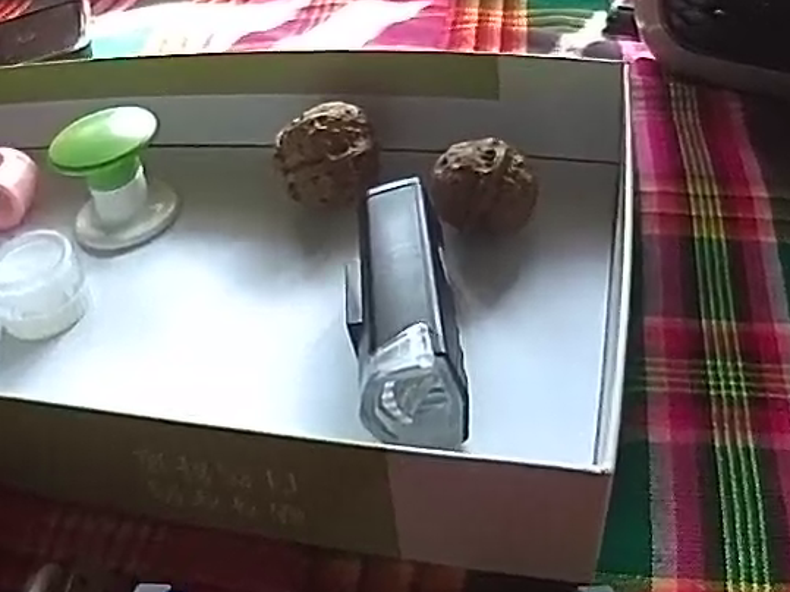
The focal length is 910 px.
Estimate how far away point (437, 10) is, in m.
0.360
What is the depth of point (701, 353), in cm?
20.7
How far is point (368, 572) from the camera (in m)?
0.175
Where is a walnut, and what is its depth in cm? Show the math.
Position in the image: (327, 154)
Edge pixels: (309, 109), (346, 205)
Apparent size = sqrt((346 - 309)**2 + (205 - 109)**2) = 103 px
True size ~ 2.9 cm
Depth = focal length * true size / apparent size = 910 * 2.9 / 103 = 25.6 cm
